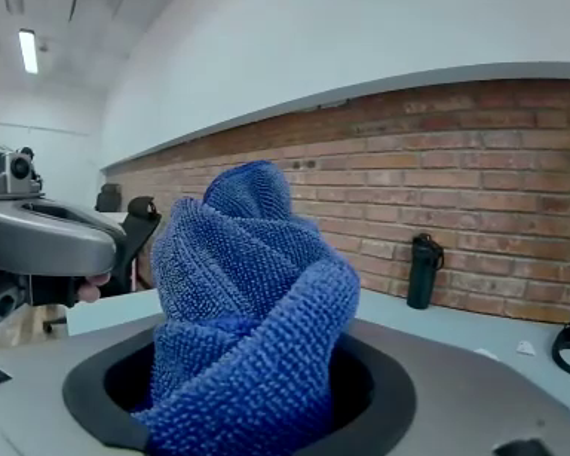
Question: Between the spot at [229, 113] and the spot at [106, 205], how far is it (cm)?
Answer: 267 centimeters

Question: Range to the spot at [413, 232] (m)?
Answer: 0.70 meters

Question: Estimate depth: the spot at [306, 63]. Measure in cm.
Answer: 70 centimeters

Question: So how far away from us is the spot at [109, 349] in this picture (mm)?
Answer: 59 millimeters

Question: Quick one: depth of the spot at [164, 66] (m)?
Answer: 1.42 meters

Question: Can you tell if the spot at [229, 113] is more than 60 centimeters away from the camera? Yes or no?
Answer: yes

